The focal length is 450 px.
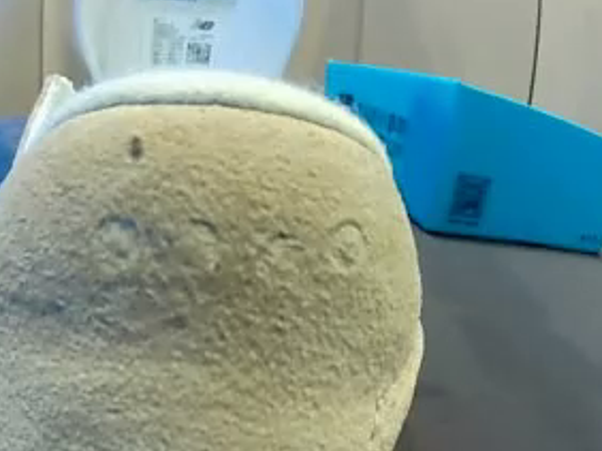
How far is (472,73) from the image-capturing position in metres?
1.814

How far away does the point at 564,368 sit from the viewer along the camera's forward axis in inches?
9.42

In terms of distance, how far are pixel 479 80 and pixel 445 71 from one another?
0.161m

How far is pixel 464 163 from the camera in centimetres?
39.7

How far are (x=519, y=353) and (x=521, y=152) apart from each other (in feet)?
0.772

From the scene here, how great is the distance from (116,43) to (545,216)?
0.458 metres

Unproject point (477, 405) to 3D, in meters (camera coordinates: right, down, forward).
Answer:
(0.090, 0.080, 0.195)

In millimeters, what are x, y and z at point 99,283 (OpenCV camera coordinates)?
(-23, 7, 49)

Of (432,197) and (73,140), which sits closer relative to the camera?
(73,140)

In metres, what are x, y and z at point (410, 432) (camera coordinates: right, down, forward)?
(0.050, 0.083, 0.171)

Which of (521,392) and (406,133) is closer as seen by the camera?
(521,392)

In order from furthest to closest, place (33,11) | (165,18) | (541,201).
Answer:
(33,11)
(541,201)
(165,18)

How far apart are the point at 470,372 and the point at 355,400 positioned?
189 millimetres

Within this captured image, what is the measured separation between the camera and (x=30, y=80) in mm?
1666

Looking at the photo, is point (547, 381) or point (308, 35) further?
point (308, 35)

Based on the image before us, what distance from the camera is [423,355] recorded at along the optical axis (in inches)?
8.93

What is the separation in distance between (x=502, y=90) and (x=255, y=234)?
209.3cm

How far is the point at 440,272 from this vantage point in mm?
335

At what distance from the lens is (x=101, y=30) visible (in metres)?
0.128

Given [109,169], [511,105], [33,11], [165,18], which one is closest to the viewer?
[109,169]

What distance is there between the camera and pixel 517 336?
26.5 centimetres

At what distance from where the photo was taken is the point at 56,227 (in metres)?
0.048

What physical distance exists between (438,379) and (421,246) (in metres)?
0.183
